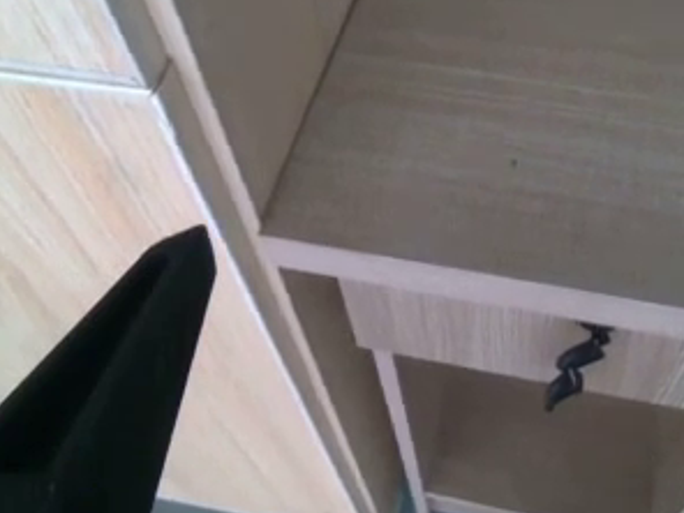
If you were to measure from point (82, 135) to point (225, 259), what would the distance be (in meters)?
0.092

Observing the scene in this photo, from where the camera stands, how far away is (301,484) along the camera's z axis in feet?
2.389

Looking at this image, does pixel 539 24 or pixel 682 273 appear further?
pixel 539 24

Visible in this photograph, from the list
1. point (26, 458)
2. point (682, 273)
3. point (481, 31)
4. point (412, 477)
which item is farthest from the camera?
point (412, 477)

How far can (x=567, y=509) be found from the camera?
849 millimetres

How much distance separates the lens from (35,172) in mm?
360

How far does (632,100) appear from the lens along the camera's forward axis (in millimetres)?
395

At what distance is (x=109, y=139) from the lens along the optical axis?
1.060 feet

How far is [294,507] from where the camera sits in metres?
0.824

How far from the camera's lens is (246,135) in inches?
13.76

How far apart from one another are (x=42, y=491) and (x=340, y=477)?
24.70 inches

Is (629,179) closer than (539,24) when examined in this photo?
Yes

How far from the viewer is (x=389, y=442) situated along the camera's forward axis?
777mm

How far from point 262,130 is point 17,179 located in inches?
4.54

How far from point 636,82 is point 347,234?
183mm

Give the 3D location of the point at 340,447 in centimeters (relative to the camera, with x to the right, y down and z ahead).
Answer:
(0.0, 16.4, 64.6)

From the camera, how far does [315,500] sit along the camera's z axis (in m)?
0.772

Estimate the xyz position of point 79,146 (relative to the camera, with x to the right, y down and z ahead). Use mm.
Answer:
(-110, -46, 334)

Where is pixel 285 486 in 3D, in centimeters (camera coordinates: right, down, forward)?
(-5.5, 22.8, 75.2)

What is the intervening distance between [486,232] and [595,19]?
0.539ft

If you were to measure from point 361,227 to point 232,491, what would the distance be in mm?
545

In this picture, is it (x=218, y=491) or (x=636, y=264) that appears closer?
(x=636, y=264)

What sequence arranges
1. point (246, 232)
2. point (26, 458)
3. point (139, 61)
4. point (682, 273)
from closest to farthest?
point (26, 458), point (139, 61), point (682, 273), point (246, 232)
